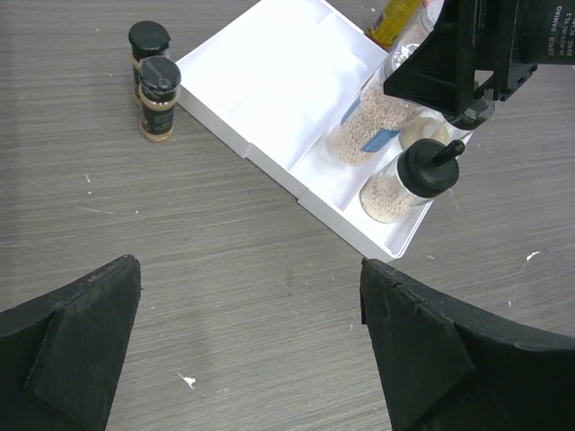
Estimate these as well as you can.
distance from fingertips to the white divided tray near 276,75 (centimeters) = 44.8
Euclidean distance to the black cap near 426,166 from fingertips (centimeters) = 32.0
